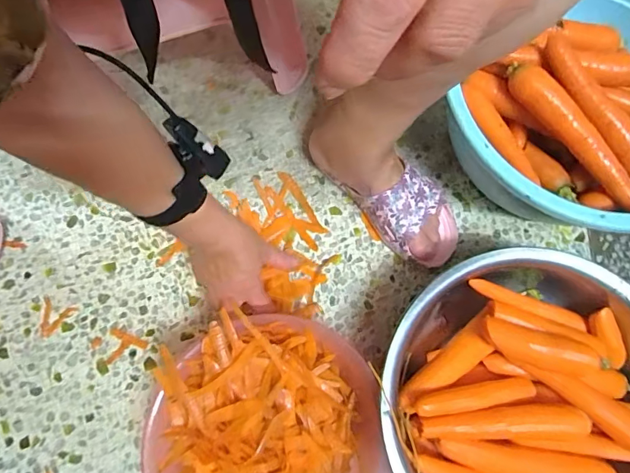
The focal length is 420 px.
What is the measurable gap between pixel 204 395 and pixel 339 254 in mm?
249

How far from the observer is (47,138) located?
280 mm

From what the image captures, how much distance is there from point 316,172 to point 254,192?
9.4cm

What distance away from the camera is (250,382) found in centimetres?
46.1

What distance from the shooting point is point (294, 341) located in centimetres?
47.1

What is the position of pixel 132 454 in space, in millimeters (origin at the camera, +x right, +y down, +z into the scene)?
(-220, 264, 523)

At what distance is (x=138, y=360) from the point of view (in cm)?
55.2

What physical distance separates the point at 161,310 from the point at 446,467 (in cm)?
39.4

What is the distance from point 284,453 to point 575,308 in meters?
0.392

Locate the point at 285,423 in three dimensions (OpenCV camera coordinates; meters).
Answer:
(-0.031, 0.202, 0.457)

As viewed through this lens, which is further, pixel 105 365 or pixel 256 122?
pixel 256 122

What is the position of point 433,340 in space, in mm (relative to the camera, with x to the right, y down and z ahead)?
(157, 137, 549)

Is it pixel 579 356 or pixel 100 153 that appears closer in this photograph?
pixel 100 153

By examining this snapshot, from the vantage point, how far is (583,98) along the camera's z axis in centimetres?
48.6

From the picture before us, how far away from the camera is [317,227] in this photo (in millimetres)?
599

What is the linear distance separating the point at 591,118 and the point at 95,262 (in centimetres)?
66.2

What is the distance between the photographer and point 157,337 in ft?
1.835

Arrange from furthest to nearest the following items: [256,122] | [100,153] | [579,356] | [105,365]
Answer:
[256,122] → [105,365] → [579,356] → [100,153]

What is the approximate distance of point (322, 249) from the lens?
589 mm

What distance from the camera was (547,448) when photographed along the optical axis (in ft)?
1.533

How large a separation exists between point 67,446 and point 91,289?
0.191m

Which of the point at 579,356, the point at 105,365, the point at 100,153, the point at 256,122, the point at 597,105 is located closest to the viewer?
the point at 100,153
